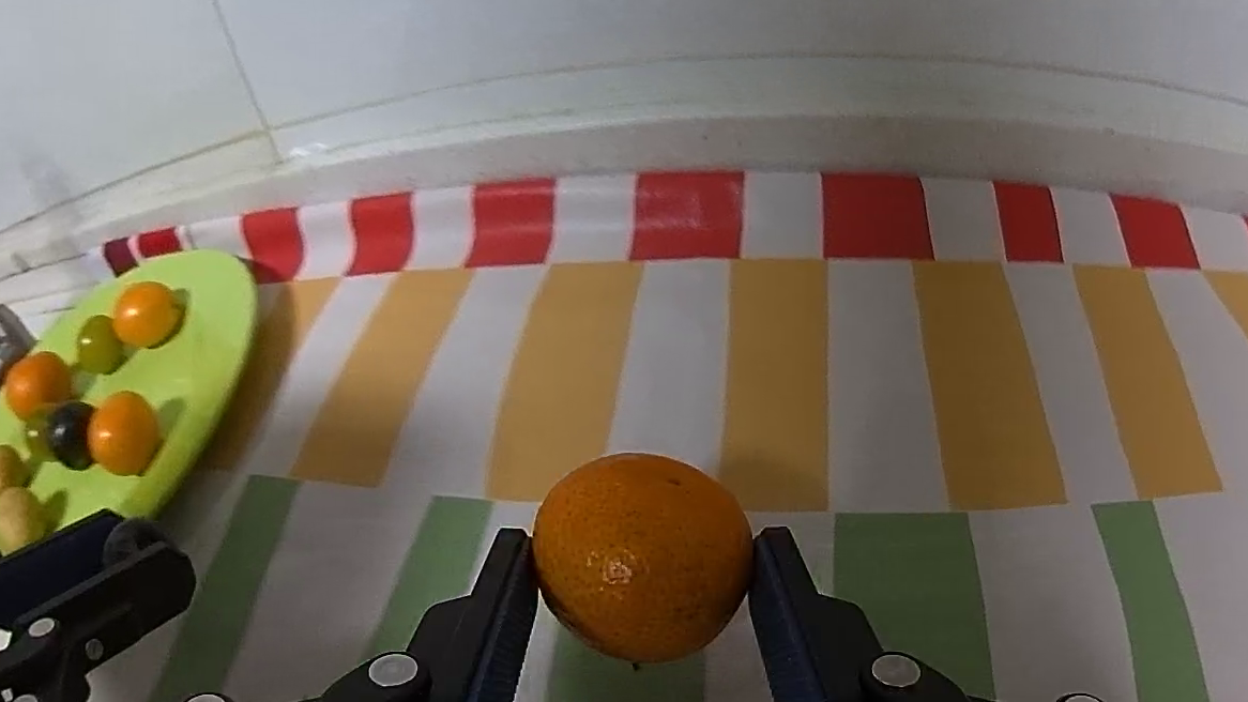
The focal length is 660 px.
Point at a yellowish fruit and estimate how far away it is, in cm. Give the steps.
Pixel: (641, 547)
Endpoints: (534, 558), (750, 558)
Size in the image = 750 - 534 = 216 px
Real size: about 3.8 cm
Depth = focal length * real size / size in the image = 660 * 3.8 / 216 = 11.6 cm
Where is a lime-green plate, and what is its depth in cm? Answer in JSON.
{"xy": [189, 378], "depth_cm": 23.7}
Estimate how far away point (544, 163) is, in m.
0.267
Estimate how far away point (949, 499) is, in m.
0.167
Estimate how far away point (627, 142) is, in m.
0.257
